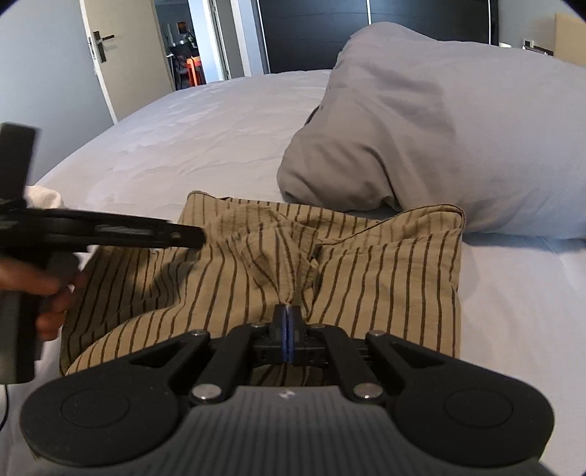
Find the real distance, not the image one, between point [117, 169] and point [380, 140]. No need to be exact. Around 49cm
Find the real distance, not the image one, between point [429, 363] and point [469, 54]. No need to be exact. Around 43cm
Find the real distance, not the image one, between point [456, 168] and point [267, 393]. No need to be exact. Around 24cm
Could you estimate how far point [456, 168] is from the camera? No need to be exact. Around 21cm
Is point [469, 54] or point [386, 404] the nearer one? Point [386, 404]
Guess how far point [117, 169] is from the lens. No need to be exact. Around 46cm
